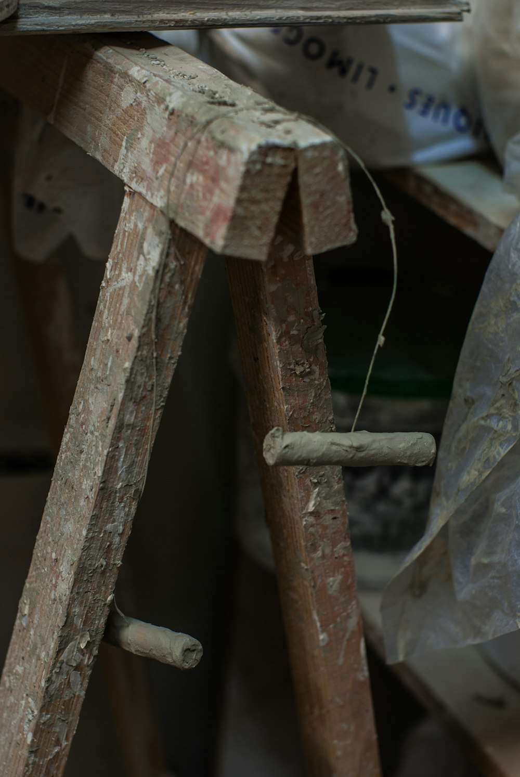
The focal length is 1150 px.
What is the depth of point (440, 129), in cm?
101.2
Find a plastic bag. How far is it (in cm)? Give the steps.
Location: (368, 85)
Edges: (210, 45), (478, 110)
Size in pixels = √((478 - 210)² + (110 - 45)²) = 276 px
Actual size ≈ 24.0 cm
Distance from the camera = focal length · actual size / size in pixels = 1150 · 24.0 / 276 = 100.0 cm
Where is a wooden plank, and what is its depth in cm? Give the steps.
Location: (463, 196)
Edges: (391, 170), (512, 218)
Size in pixels = √((512 - 391)² + (218 - 170)²) = 130 px
Actual size ≈ 11.0 cm
Distance from the camera = focal length · actual size / size in pixels = 1150 · 11.0 / 130 = 97.3 cm
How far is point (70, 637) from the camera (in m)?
0.729
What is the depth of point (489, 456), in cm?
77.4
